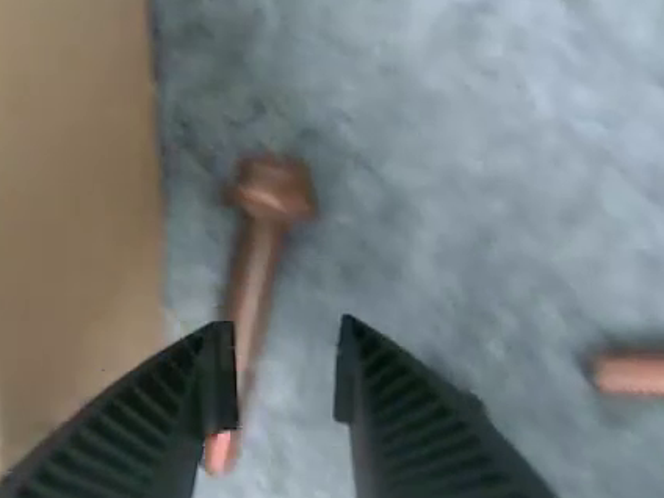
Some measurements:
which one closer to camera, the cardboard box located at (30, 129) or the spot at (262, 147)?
The cardboard box located at (30, 129)
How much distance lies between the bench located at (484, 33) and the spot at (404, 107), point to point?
~21 mm
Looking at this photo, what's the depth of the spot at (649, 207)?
~143 mm
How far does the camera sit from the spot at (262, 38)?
~148 mm
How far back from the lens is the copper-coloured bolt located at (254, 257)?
~148 mm
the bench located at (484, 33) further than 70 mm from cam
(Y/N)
Y
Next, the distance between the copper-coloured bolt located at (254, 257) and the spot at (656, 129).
~82 mm
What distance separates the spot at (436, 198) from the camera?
~149 mm
